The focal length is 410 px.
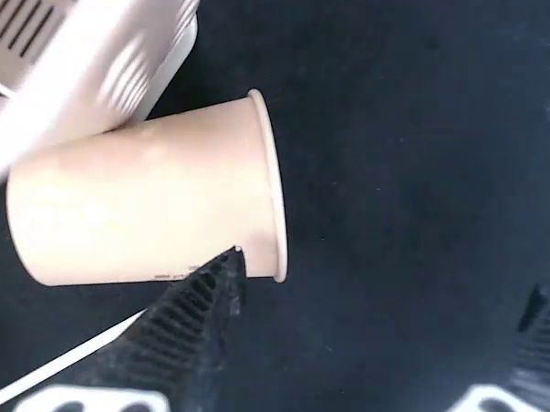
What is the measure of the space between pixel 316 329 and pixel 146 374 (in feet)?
0.495

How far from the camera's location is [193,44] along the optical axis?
18.1cm

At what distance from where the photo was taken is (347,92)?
202 mm

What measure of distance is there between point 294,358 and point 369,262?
0.217ft

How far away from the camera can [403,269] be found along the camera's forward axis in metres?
0.230

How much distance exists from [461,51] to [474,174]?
66 millimetres

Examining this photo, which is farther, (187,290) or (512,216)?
(512,216)

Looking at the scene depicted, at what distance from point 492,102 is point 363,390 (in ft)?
0.577

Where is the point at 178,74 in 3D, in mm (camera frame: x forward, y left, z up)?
(181, 42, 58)

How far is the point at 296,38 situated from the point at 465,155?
111 millimetres

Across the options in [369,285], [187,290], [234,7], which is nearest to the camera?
[187,290]

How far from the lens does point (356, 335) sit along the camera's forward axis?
0.758 feet

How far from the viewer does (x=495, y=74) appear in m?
0.221

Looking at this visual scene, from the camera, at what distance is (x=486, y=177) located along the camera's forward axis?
0.763ft

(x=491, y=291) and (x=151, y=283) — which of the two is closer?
(x=151, y=283)

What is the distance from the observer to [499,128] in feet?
0.749

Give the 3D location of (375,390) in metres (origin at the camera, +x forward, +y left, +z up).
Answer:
(0.243, -0.058, -0.108)

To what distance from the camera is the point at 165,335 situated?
0.094 meters

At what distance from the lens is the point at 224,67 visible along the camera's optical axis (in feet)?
0.606

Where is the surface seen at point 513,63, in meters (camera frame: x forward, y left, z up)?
(0.223, -0.127, 0.076)

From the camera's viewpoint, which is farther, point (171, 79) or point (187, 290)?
point (171, 79)

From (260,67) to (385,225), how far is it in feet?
0.340

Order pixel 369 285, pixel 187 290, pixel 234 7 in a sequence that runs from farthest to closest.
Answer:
pixel 369 285 → pixel 234 7 → pixel 187 290
